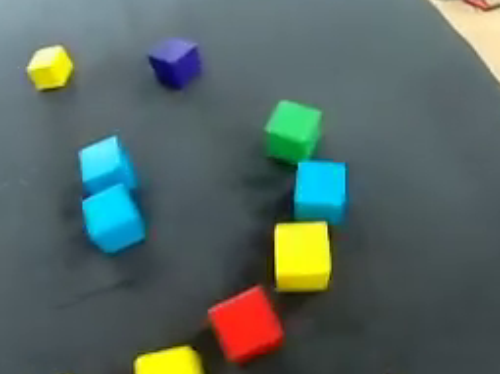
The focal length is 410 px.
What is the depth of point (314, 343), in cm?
23.5
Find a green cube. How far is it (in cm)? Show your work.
Pixel: (293, 132)
Edge pixels: (283, 159), (302, 103)
Size in pixels = √((302 − 283)² + (159 − 103)²) = 59 px
Real size ≈ 4.2 cm
Depth = focal length × real size ÷ size in pixels = 410 × 4.2 ÷ 59 = 29.2 cm
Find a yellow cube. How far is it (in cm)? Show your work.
Pixel: (300, 243)
Edge pixels: (302, 222), (302, 290)
Size in pixels = 290 − 222 = 68 px
Real size ≈ 4.0 cm
Depth = focal length × real size ÷ size in pixels = 410 × 4.0 ÷ 68 = 24.1 cm
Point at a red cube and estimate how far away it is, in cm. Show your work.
Pixel: (244, 322)
Edge pixels: (233, 296), (260, 355)
Size in pixels = √((260 − 233)² + (355 − 296)²) = 65 px
Real size ≈ 3.5 cm
Depth = focal length × real size ÷ size in pixels = 410 × 3.5 ÷ 65 = 22.1 cm
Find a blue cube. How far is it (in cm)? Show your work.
Pixel: (318, 177)
Edge pixels: (295, 191), (346, 191)
Size in pixels = 346 − 295 = 51 px
Real size ≈ 3.1 cm
Depth = focal length × real size ÷ size in pixels = 410 × 3.1 ÷ 51 = 24.9 cm
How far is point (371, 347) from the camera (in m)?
0.228
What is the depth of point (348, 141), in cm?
29.3
